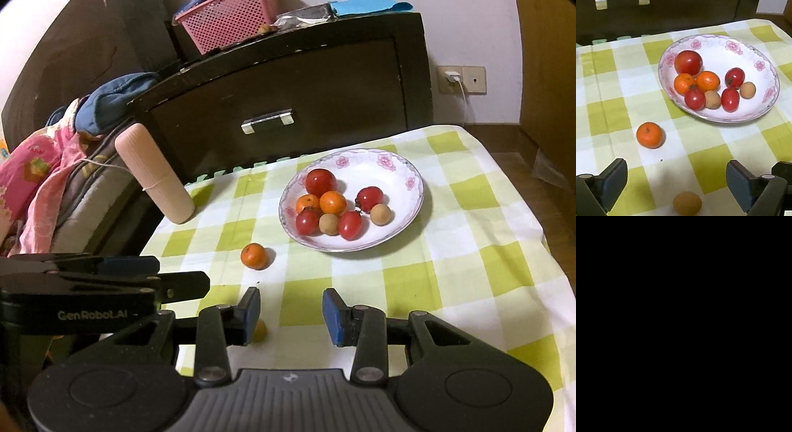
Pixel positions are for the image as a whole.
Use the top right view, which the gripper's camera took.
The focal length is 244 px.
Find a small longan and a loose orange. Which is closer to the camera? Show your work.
Small longan: pixel (687, 203), depth ≈ 24.1 cm
Loose orange: pixel (650, 135), depth ≈ 28.4 cm
Depths: 24.1 < 28.4
Closer: small longan
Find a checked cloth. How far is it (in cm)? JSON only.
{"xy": [581, 100], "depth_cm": 33.5}
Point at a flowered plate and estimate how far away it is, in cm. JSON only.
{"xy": [744, 48], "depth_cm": 39.5}
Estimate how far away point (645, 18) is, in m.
0.417
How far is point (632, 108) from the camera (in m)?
0.336
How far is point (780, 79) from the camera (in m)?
0.394
